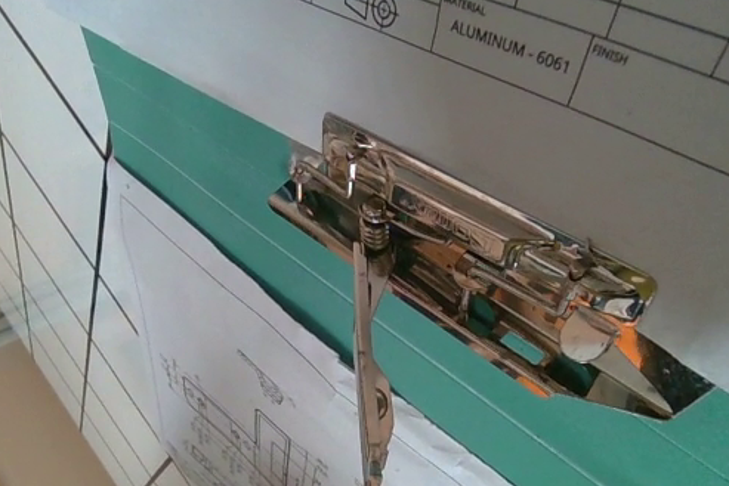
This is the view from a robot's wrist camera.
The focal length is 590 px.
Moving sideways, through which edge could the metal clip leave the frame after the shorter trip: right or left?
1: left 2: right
2
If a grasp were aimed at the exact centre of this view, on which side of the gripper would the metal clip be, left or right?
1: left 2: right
2
